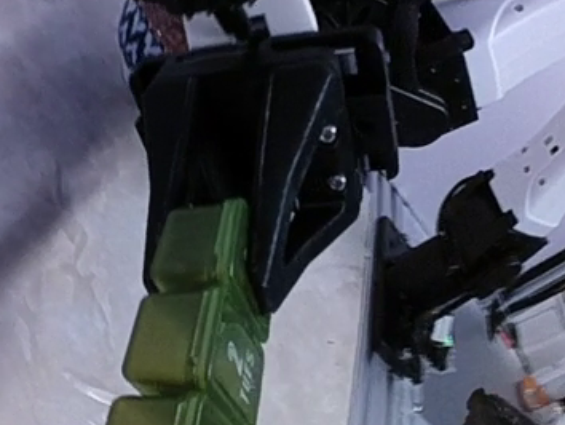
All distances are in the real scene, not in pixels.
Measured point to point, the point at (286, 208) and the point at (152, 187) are 0.044m apart.
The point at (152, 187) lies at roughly 0.174m from the camera.
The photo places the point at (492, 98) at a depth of 0.307m.
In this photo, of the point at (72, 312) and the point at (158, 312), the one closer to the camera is the point at (158, 312).
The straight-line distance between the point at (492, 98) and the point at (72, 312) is 0.250m.
